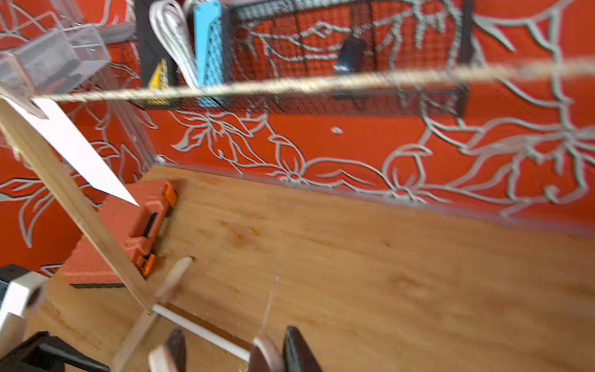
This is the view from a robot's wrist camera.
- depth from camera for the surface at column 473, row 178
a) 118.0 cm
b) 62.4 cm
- b
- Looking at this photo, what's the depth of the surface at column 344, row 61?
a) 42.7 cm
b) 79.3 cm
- a
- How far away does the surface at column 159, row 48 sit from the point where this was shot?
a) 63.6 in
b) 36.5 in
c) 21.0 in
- c
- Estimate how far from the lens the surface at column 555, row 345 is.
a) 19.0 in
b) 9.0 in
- a
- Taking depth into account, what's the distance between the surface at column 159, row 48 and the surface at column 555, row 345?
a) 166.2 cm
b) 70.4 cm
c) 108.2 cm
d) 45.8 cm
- b
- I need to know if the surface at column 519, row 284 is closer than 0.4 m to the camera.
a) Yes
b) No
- b
